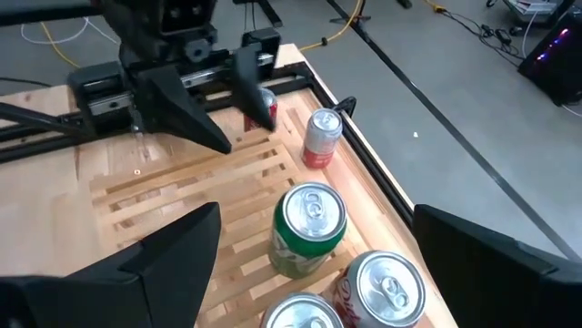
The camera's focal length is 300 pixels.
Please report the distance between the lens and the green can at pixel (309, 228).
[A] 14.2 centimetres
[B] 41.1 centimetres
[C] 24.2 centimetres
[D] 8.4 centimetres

[C]

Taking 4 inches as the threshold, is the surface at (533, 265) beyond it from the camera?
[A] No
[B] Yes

[A]

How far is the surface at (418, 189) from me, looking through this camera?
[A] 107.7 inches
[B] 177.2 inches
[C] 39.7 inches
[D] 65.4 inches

[D]

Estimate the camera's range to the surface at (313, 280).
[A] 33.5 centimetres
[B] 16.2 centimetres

[A]

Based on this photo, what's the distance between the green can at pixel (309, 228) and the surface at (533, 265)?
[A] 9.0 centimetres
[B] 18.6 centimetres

[B]

